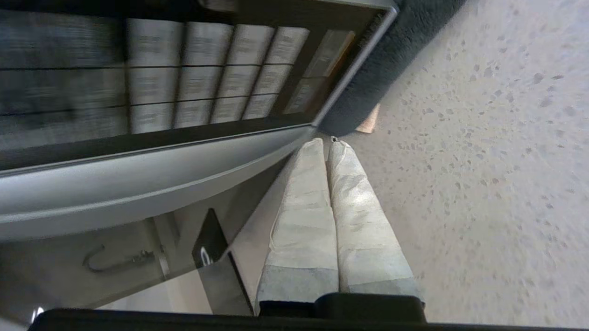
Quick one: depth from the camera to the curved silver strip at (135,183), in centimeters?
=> The camera is 15.3 cm from the curved silver strip at (135,183).
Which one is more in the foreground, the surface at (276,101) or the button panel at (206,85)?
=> The button panel at (206,85), it seems.
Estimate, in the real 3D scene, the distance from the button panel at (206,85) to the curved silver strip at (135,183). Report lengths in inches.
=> Approximately 2.5 in.
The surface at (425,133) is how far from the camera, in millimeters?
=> 192 mm from the camera.
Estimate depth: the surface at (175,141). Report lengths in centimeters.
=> Roughly 16.2 cm.
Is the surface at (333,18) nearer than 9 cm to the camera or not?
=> no
